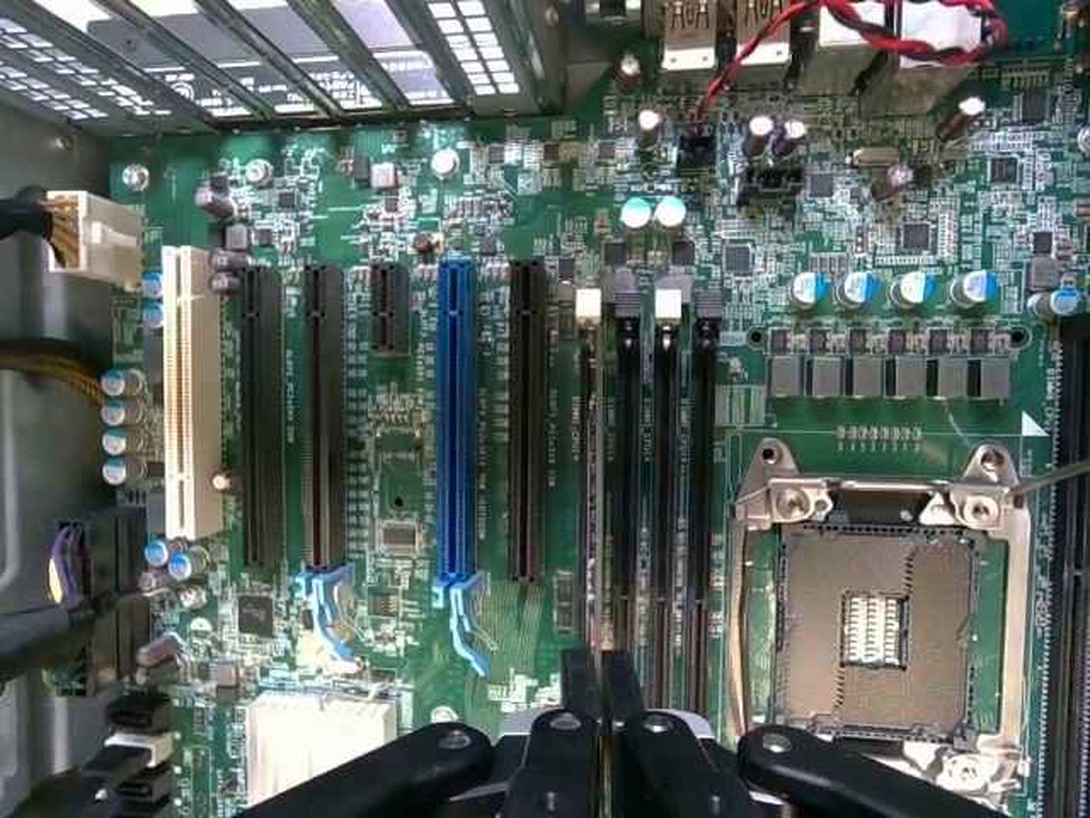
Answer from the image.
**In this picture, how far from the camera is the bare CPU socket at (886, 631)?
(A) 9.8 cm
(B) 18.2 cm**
B

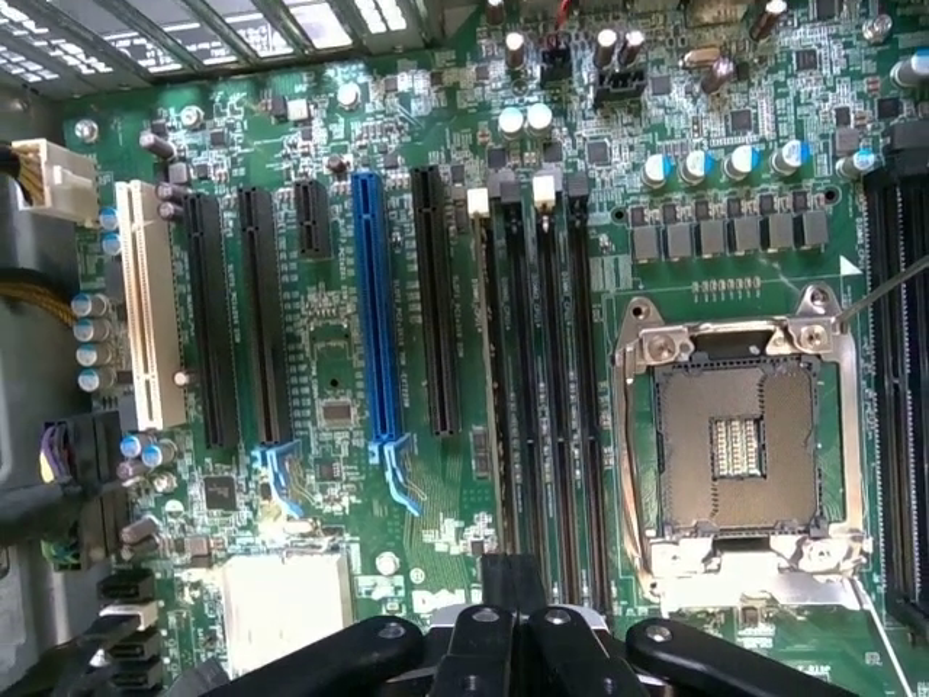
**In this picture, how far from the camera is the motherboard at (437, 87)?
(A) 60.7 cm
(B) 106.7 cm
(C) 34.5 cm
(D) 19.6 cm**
D

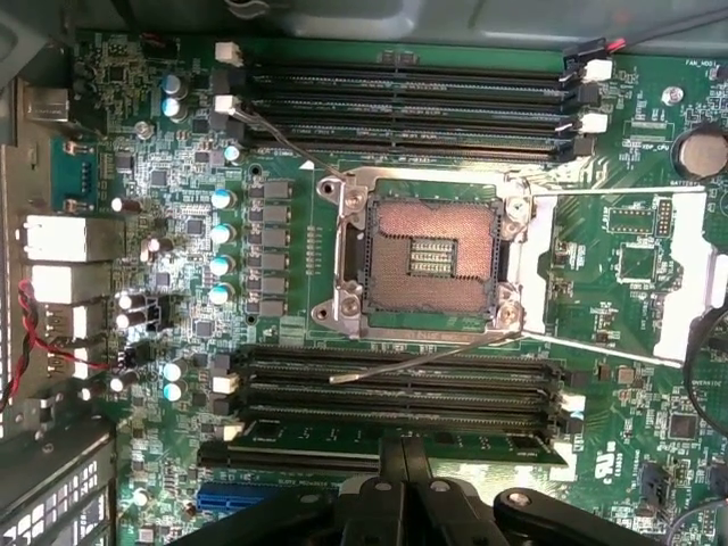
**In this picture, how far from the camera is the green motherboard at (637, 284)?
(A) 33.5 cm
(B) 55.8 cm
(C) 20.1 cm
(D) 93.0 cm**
C

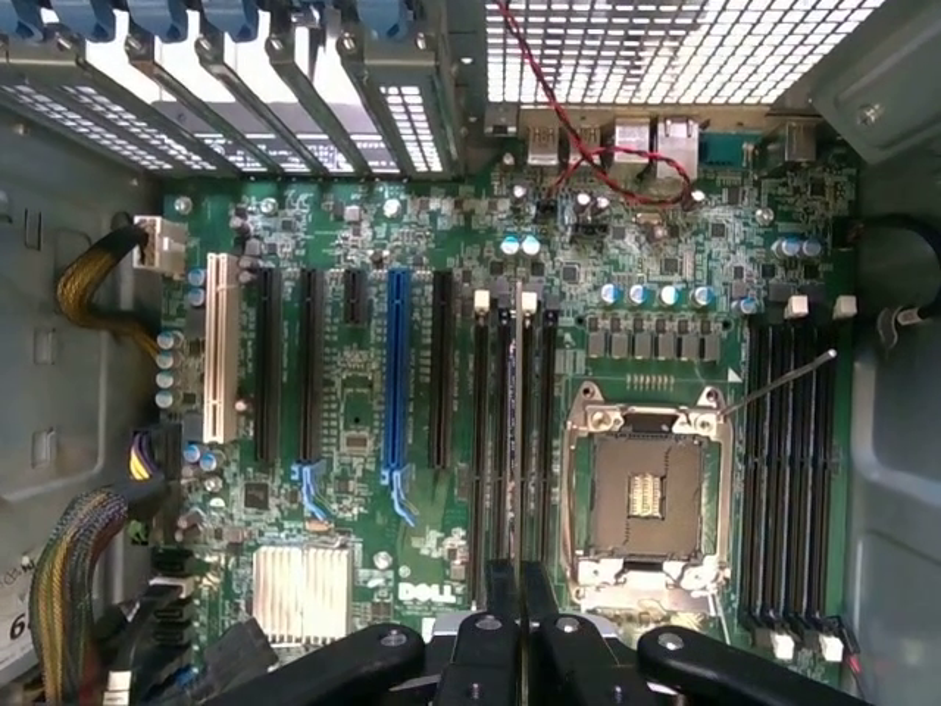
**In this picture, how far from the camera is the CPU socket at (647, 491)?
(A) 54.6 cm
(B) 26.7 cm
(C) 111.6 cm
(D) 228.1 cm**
B

